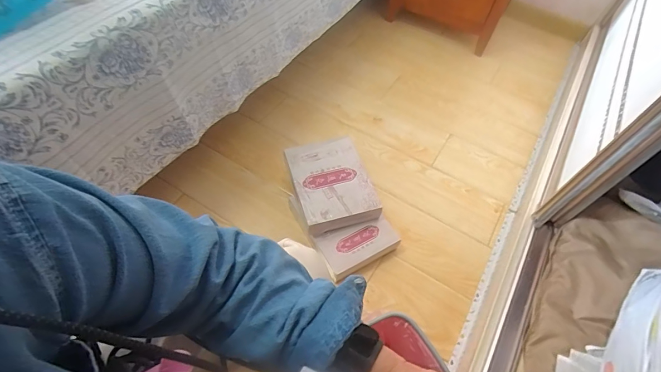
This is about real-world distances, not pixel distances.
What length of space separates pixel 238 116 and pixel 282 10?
0.378 m

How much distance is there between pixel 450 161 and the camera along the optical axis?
48.18 inches

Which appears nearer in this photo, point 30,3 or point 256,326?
point 256,326

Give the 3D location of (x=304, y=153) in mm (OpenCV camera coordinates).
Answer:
(-76, -91, 1046)

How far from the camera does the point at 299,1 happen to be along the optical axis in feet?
3.530

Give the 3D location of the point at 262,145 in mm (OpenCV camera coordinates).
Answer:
(-227, -134, 1218)

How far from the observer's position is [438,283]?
0.982 metres

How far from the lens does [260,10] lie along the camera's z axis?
36.77 inches

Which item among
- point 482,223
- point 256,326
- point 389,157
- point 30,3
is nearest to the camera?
point 256,326

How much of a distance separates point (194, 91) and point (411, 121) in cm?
75.9

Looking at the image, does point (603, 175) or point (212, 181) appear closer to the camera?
point (603, 175)

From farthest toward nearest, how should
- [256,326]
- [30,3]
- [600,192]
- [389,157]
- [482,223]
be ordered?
[389,157] > [482,223] > [600,192] > [30,3] > [256,326]

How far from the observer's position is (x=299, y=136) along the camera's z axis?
1.270 meters

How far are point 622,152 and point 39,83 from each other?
3.357ft

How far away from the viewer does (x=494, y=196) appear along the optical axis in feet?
3.780

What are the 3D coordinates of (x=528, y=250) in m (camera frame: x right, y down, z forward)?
(0.502, 0.163, 0.928)

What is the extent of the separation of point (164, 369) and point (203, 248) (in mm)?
106

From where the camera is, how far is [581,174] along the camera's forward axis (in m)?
0.798

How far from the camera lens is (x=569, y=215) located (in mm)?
898

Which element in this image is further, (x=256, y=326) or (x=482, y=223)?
(x=482, y=223)

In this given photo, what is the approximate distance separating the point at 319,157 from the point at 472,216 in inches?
19.57

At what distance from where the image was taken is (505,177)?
1.198 meters

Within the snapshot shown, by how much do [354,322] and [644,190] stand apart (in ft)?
2.875
